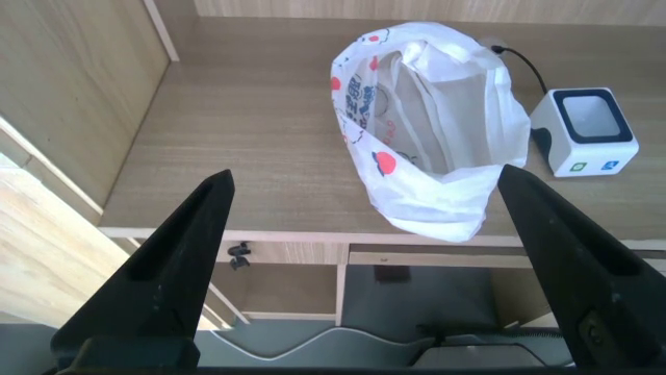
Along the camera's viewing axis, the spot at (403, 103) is 0.535 m out.
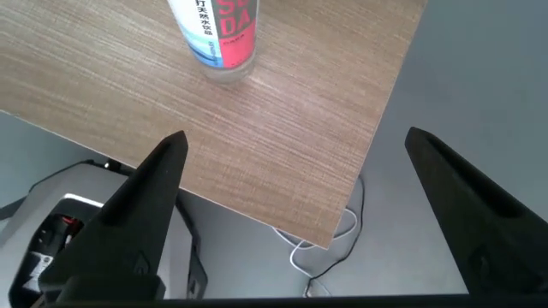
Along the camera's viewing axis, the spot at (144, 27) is 0.276 m out.
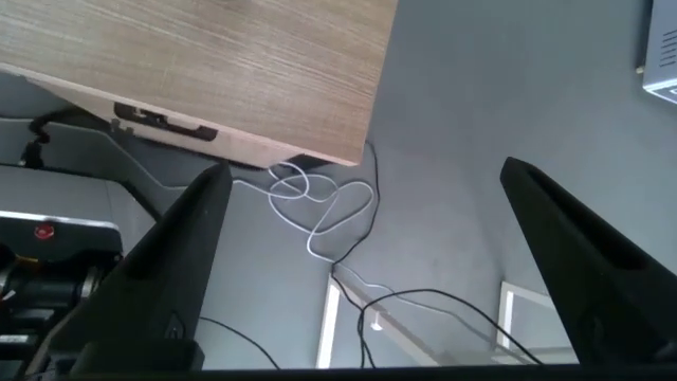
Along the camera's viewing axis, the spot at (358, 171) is 1.103 m out.
